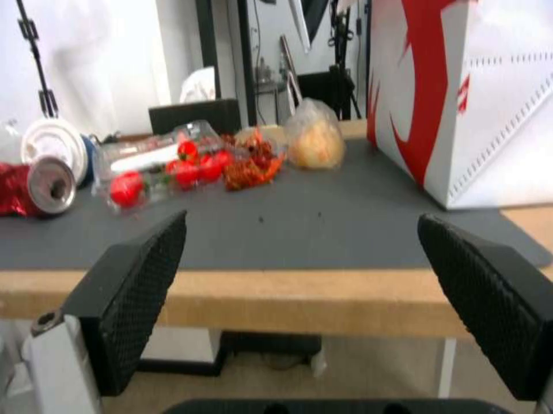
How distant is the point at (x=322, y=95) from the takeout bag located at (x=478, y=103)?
Just about 2.579 m.
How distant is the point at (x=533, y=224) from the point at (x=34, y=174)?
Just about 0.533 m.
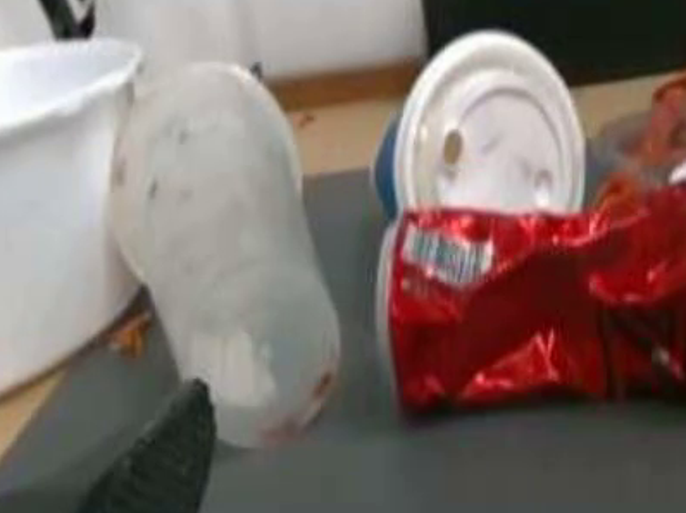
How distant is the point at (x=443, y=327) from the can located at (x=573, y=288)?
Just about 0.047 m.
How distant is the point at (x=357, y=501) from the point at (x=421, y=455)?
Just about 0.028 m.
